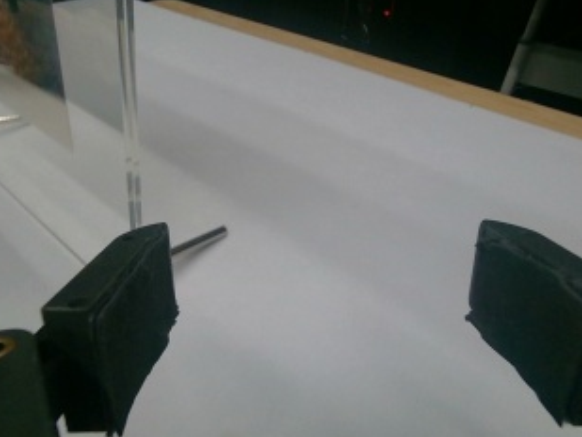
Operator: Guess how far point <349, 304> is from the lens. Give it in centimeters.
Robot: 20.5
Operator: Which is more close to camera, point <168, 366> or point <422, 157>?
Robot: point <168, 366>
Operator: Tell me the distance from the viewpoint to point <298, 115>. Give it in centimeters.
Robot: 35.6
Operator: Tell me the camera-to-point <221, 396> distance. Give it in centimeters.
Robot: 16.7
